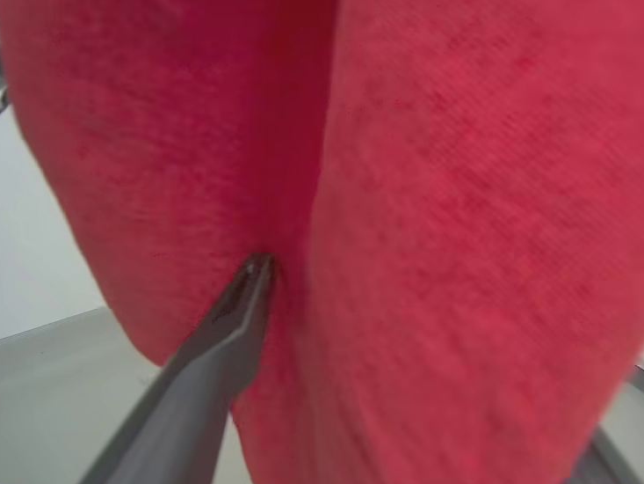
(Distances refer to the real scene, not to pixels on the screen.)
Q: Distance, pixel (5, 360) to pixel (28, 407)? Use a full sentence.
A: The distance separating pixel (5, 360) and pixel (28, 407) is roughly 10.9 centimeters.
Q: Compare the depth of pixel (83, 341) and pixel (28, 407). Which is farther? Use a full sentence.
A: Measured from the camera, the farther of pixel (83, 341) and pixel (28, 407) is pixel (83, 341).
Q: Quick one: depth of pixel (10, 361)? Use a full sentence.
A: Along the camera's viewing axis, pixel (10, 361) is 68.9 centimeters out.
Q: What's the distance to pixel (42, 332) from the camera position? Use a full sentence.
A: The depth at pixel (42, 332) is 73.9 centimeters.
